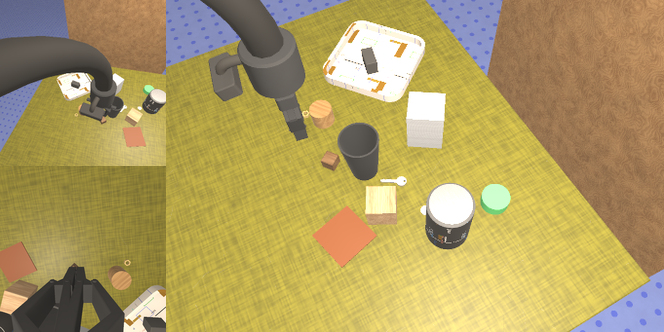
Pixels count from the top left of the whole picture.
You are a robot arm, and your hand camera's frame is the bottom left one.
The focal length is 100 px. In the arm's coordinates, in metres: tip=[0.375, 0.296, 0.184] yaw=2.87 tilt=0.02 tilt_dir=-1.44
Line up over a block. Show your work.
Block: at (155, 324)
Spot straight below the gripper: (79, 256)
Gap right in the image ≈ 0.179 m
Gap up in the image ≈ -0.160 m
Image right, in the arm's axes = (cos(yaw), sin(yaw)) = (cos(2.87), sin(2.87)) = (-0.963, 0.268)
Image up, in the arm's axes = (-sin(yaw), cos(yaw)) = (-0.268, -0.963)
Move = gap right × image right + gap up × image up = 0.179 × (-0.963, 0.268) + (-0.160) × (-0.268, -0.963) = (-0.129, 0.202) m
Goal = tip + move = (0.375, 0.296) + (-0.129, 0.202) = (0.246, 0.498) m
Length of the move = √((-0.129)² + 0.202²) = 0.240 m
Lined up already (within 0.02 m)? 0.240 ≥ 0.02, so no
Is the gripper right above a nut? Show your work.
Nut: at (128, 263)
Spot straight below the gripper: (79, 256)
Gap right in the image ≈ 0.116 m
Gap up in the image ≈ -0.017 m
Image right, in the arm's axes = (cos(yaw), sin(yaw)) = (cos(2.87), sin(2.87)) = (-0.963, 0.268)
Image up, in the arm's axes = (-sin(yaw), cos(yaw)) = (-0.268, -0.963)
Move = gap right × image right + gap up × image up = 0.116 × (-0.963, 0.268) + (-0.017) × (-0.268, -0.963) = (-0.107, 0.047) m
Goal = tip + move = (0.375, 0.296) + (-0.107, 0.047) = (0.268, 0.343) m
Length of the move = √((-0.107)² + 0.047²) = 0.117 m
Lined up (within 0.02 m)? 0.117 ≥ 0.02, so no
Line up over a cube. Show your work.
Cube: at (17, 295)
Spot straight below the gripper: (79, 256)
Gap right in the image ≈ -0.128 m
Gap up in the image ≈ -0.070 m
Image right, in the arm's axes = (cos(yaw), sin(yaw)) = (cos(2.87), sin(2.87)) = (-0.963, 0.268)
Image up, in the arm's axes = (-sin(yaw), cos(yaw)) = (-0.268, -0.963)
Move = gap right × image right + gap up × image up = -0.128 × (-0.963, 0.268) + (-0.070) × (-0.268, -0.963) = (0.142, 0.033) m
Goal = tip + move = (0.375, 0.296) + (0.142, 0.033) = (0.517, 0.329) m
Length of the move = √(0.142² + 0.033²) = 0.146 m
Lined up already (within 0.02 m)? 0.146 ≥ 0.02, so no
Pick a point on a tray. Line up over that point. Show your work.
Tray: at (158, 310)
Spot straight below the gripper: (79, 256)
Gap right in the image ≈ 0.200 m
Gap up in the image ≈ -0.140 m
Image right, in the arm's axes = (cos(yaw), sin(yaw)) = (cos(2.87), sin(2.87)) = (-0.963, 0.268)
Image up, in the arm's axes = (-sin(yaw), cos(yaw)) = (-0.268, -0.963)
Move = gap right × image right + gap up × image up = 0.200 × (-0.963, 0.268) + (-0.140) × (-0.268, -0.963) = (-0.155, 0.188) m
Goal = tip + move = (0.375, 0.296) + (-0.155, 0.188) = (0.220, 0.484) m
Length of the move = √((-0.155)² + 0.188²) = 0.244 m
Lined up already (within 0.02 m)? 0.244 ≥ 0.02, so no
